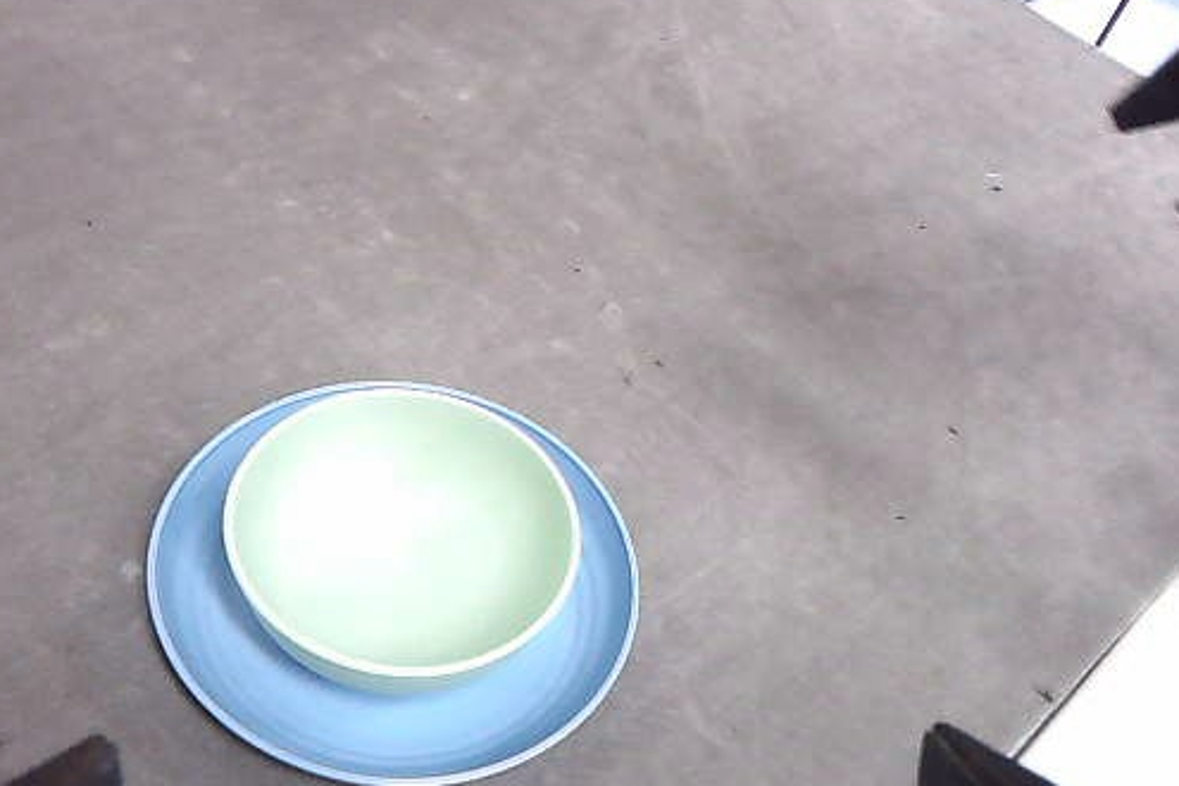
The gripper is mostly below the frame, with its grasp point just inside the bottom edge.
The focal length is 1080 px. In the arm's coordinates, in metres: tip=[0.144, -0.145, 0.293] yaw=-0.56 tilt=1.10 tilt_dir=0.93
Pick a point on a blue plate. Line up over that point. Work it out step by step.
Blue plate: pixel (596, 629)
Where the gripper would land: below the image
Error right in the image ≈ 0.068 m
Error up in the image ≈ 0.208 m
Image right, in the arm's axes = (cos(yaw), sin(yaw)) = (cos(-0.56), sin(-0.56)) = (0.847, -0.531)
Image up, in the arm's axes = (-sin(yaw), cos(yaw)) = (0.531, 0.847)
Move = error right × image right + error up × image up = 0.068 × (0.847, -0.531) + 0.208 × (0.531, 0.847) = (0.168, 0.140) m
Target = tip + move = (0.144, -0.145) + (0.168, 0.140) = (0.312, -0.005) m
Length of the move = √(0.168² + 0.140²) = 0.219 m
Lined up to begin with (within 0.02 m)? 0.219 ≥ 0.02, so no
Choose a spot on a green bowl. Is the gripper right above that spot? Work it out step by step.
Green bowl: pixel (401, 532)
Where the gripper would land: below the image
Error right in the image ≈ -0.018 m
Error up in the image ≈ 0.252 m
Image right, in the arm's axes = (cos(yaw), sin(yaw)) = (cos(-0.56), sin(-0.56)) = (0.847, -0.531)
Image up, in the arm's axes = (-sin(yaw), cos(yaw)) = (0.531, 0.847)
Move = error right × image right + error up × image up = -0.018 × (0.847, -0.531) + 0.252 × (0.531, 0.847) = (0.119, 0.223) m
Target = tip + move = (0.144, -0.145) + (0.119, 0.223) = (0.263, 0.078) m
Length of the move = √(0.119² + 0.223²) = 0.253 m
Lined up (within 0.02 m)? 0.253 ≥ 0.02, so no
